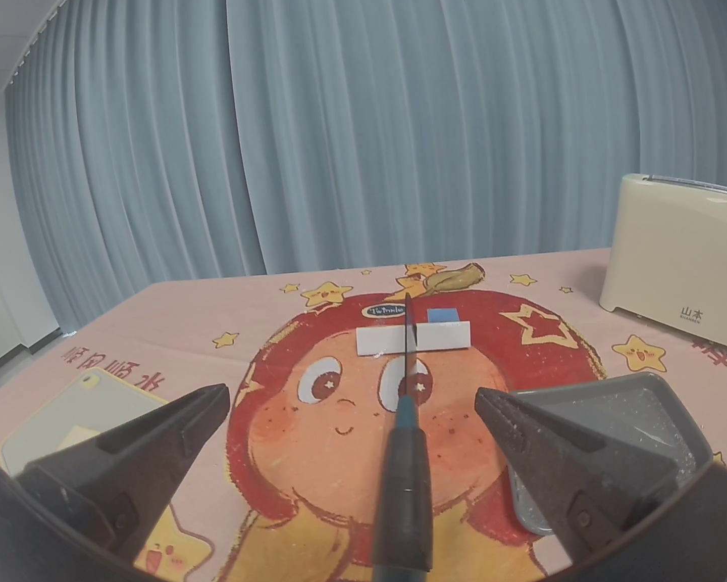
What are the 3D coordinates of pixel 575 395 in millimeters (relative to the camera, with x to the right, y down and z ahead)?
(166, 86, 168)

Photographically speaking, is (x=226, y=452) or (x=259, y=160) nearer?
(x=226, y=452)

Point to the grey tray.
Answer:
[623,410]

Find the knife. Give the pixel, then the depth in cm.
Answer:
(403,476), 10.4 cm

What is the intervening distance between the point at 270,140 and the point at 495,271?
35.45 inches

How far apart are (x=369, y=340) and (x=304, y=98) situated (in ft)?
3.041

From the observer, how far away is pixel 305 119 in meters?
0.814

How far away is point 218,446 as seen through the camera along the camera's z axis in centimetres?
18.3

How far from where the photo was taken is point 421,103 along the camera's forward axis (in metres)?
0.737

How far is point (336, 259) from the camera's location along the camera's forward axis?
105.0 cm

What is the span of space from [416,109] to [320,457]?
95.0 centimetres

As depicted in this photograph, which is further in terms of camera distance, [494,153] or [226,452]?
[494,153]

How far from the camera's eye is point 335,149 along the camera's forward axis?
2.829ft

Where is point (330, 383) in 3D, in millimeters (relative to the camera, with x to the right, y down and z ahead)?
(-31, 88, 242)

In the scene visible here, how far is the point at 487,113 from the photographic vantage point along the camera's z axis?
730 mm

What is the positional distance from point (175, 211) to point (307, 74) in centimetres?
85.6

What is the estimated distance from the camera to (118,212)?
1.082 m

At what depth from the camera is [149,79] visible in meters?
0.726
